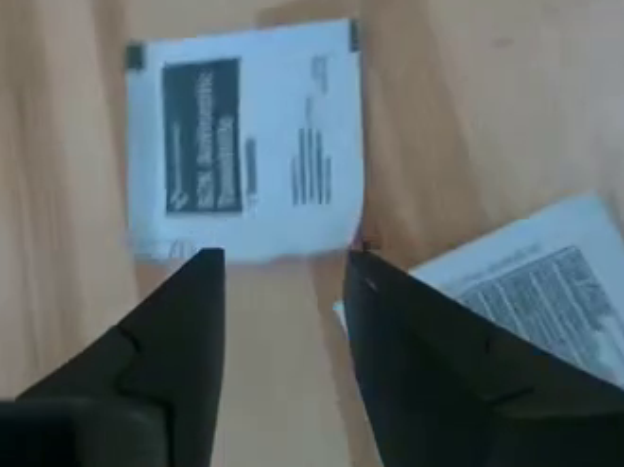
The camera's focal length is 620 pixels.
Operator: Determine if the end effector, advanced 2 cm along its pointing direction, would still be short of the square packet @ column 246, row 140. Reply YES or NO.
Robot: YES.
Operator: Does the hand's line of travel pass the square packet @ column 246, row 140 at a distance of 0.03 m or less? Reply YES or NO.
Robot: YES.
